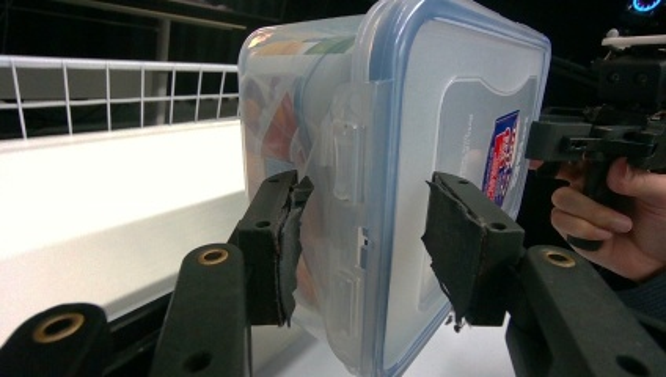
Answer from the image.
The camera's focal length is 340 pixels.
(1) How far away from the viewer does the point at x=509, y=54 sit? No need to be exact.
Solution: approximately 19 cm
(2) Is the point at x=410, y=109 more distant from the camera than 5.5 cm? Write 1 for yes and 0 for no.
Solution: 1
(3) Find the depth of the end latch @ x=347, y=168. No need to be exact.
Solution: approximately 10 cm
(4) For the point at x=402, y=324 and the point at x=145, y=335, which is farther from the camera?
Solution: the point at x=402, y=324
